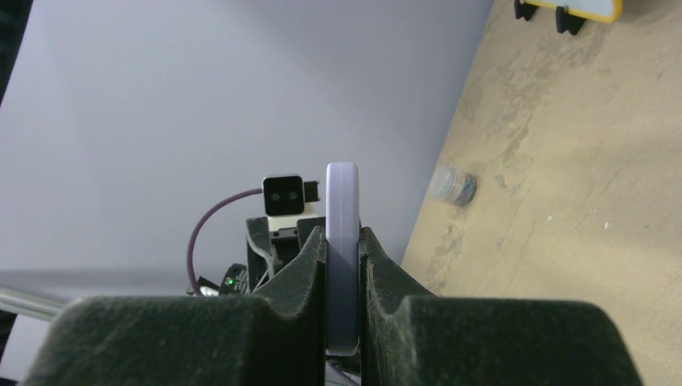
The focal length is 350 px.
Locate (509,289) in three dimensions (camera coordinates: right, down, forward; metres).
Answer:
(0.186, 0.104, 0.398)

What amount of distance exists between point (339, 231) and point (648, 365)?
0.848 feet

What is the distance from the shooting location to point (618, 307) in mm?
265

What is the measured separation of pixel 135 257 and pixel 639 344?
0.867 m

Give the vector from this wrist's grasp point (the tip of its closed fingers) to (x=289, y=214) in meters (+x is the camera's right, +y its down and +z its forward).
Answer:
(-0.058, 0.001, 0.215)

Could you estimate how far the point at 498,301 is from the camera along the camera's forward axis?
0.035 meters

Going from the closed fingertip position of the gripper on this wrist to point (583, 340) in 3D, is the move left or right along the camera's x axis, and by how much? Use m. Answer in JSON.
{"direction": "right", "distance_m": 0.024}

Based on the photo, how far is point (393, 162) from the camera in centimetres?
79.3

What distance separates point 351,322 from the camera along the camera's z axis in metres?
0.104

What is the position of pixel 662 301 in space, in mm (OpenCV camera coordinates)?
(217, 71, 238)

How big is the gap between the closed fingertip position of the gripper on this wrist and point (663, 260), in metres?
0.247

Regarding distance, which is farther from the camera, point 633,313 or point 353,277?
point 633,313

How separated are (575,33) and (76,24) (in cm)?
90.6

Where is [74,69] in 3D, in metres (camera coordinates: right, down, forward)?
(-0.574, -0.272, 0.725)

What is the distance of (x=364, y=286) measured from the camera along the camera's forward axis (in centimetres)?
8.4

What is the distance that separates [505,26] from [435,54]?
0.167 m

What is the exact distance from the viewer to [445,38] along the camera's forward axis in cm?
77.2

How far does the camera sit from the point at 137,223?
76.9 cm

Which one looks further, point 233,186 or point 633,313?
point 233,186

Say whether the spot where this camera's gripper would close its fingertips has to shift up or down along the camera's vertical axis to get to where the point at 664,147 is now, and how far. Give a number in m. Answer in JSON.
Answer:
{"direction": "up", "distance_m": 0.055}

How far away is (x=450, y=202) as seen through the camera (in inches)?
22.20

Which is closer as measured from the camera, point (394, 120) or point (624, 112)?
point (624, 112)

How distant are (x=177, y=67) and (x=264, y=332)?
0.841 metres

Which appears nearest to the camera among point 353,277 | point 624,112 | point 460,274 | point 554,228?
point 353,277

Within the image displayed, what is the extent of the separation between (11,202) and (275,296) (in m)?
0.974

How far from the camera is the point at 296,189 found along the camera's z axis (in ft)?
1.199

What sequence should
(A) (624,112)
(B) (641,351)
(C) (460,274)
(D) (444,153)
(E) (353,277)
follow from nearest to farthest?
(E) (353,277) < (B) (641,351) < (A) (624,112) < (C) (460,274) < (D) (444,153)
